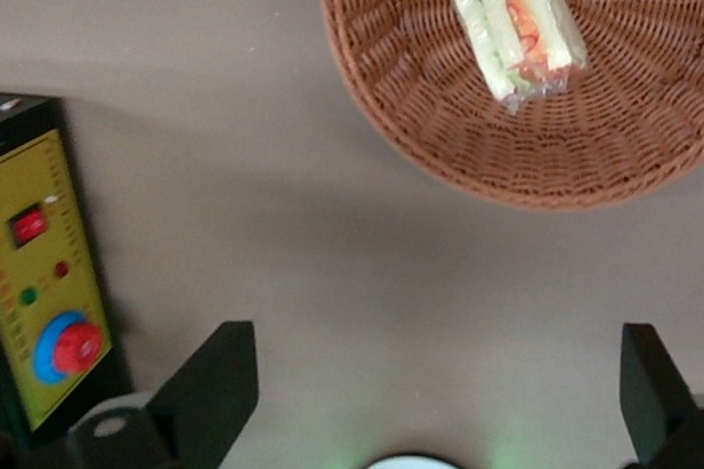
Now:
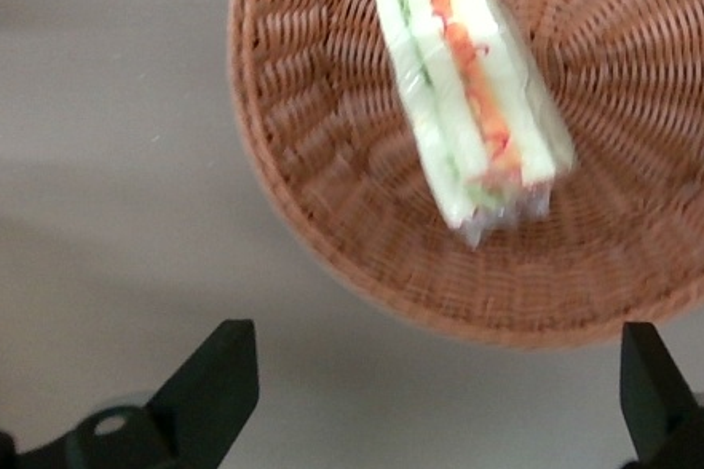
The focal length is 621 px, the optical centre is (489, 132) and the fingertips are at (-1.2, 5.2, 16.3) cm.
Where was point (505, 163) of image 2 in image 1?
[536, 54]
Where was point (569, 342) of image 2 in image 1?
[581, 203]
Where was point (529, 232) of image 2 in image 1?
[551, 120]
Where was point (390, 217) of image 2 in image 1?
[441, 109]
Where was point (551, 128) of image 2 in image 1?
[570, 33]
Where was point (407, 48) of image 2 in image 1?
out of view
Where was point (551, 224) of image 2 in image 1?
[568, 114]
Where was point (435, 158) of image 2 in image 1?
[484, 52]
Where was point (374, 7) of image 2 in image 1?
out of view
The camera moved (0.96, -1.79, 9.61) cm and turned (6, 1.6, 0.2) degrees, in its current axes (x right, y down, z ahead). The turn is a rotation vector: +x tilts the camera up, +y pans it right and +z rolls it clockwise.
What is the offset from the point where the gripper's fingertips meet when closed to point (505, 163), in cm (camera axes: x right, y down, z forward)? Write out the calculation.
Match in image 1: (536, 54)
Lens distortion: small
Corrected for the turn = (536, 54) rotated by (-6, -1.6, -0.2) degrees = (518, 119)
Shift in y = 119 − 163 = -44 px
Pixels from centre = 119 − 132 = -13 px
Depth = (focal length × move down − pixels from centre × move ahead) / shift = (621 × (-1.79) − (-13) × 9.61) / (-44) = (-1111.59 − (-124.93)) / (-44) = -986.66 / (-44) = 22.4 cm
Right of the camera = (x − centre x) × depth / focal length = (505 − 489) × 22.4 / 621 = 0.6 cm
Down from the camera = (y − centre y) × depth / focal length = (163 − 132) × 22.4 / 621 = 1.1 cm
From the fingertips = (right, down, depth) − fingertips = (0.6, 1.1, 22.4) − (-1.2, 5.2, 16.3) = (1.8, -4.1, 6.1) cm
Between the fingers? no
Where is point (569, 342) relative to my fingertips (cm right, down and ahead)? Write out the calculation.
Match in image 1: (581, 203)
Lens distortion: small
Corrected for the turn = (581, 203) rotated by (-6, -1.6, -0.2) degrees = (565, 269)
Shift in y = 269 − 342 = -73 px
Pixels from centre = 269 − 132 = 137 px
Depth = (focal length × move down − pixels from centre × move ahead) / shift = (621 × (-1.79) − 137 × 9.61) / (-73) = (-1111.59 − 1316.57) / (-73) = -2428.16 / (-73) = 33.3 cm
Right of the camera = (x − centre x) × depth / focal length = (569 − 489) × 33.3 / 621 = 4.3 cm
Down from the camera = (y − centre y) × depth / focal length = (342 − 132) × 33.3 / 621 = 11.3 cm
From the fingertips = (right, down, depth) − fingertips = (4.3, 11.3, 33.3) − (-1.2, 5.2, 16.3) = (5.5, 6.1, 17.0) cm
Between the fingers? no
